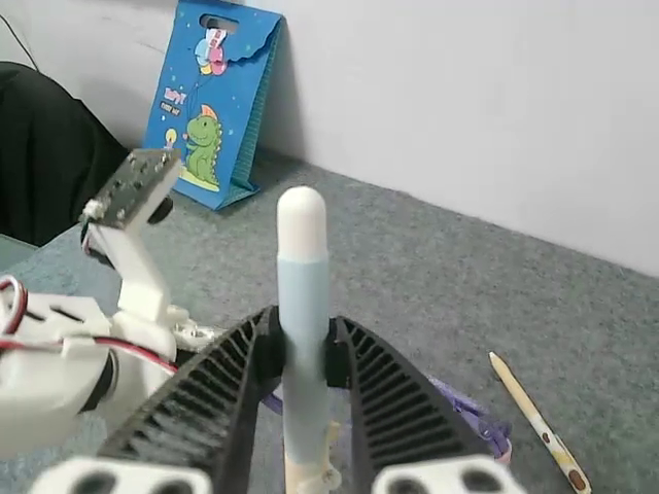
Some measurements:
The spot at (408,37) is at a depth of 50.2 centimeters.
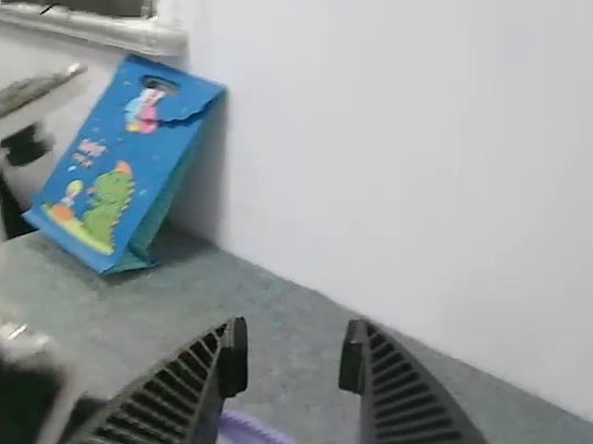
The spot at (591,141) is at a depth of 39.9 centimeters.
